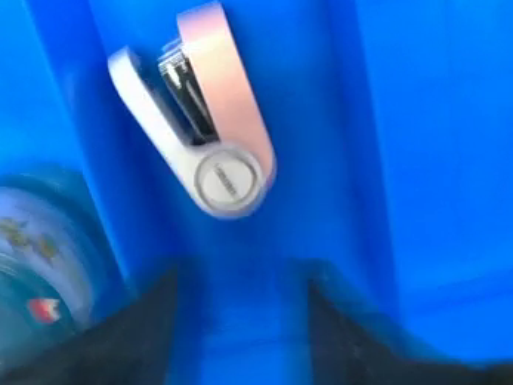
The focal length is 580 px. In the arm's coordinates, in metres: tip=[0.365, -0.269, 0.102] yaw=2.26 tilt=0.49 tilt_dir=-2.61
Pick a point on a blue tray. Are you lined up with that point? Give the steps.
Blue tray: pixel (490, 34)
Spot straight below the gripper: (232, 189)
Gap right in the picture ~ 0.094 m
Gap up in the picture ~ 0.048 m
Picture right, in the arm's axes = (cos(yaw), sin(yaw)) = (cos(2.26), sin(2.26)) = (-0.636, 0.772)
Picture up, in the arm's axes = (-sin(yaw), cos(yaw)) = (-0.772, -0.636)
Move = gap right * picture right + gap up * picture up = 0.094 * (-0.636, 0.772) + 0.048 * (-0.772, -0.636) = (-0.097, 0.042) m
New position = tip + move = (0.365, -0.269) + (-0.097, 0.042) = (0.268, -0.227) m
Length of the move = sqrt((-0.097)**2 + 0.042**2) = 0.106 m
Lined up (within 0.02 m)? 0.106 >= 0.02, so no
